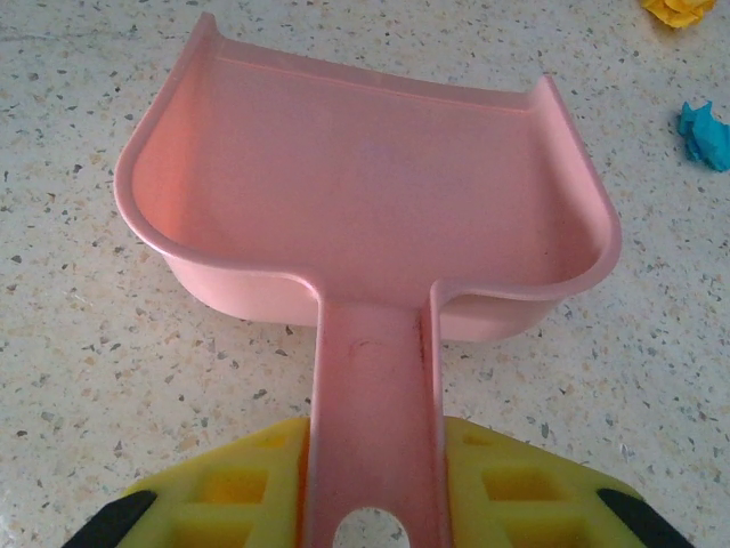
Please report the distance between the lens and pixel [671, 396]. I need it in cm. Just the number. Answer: 16.7
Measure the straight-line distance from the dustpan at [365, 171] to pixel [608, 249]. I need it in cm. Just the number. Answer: 8.4
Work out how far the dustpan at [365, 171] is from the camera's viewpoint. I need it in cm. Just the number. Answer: 16.1
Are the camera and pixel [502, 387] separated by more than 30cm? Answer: No
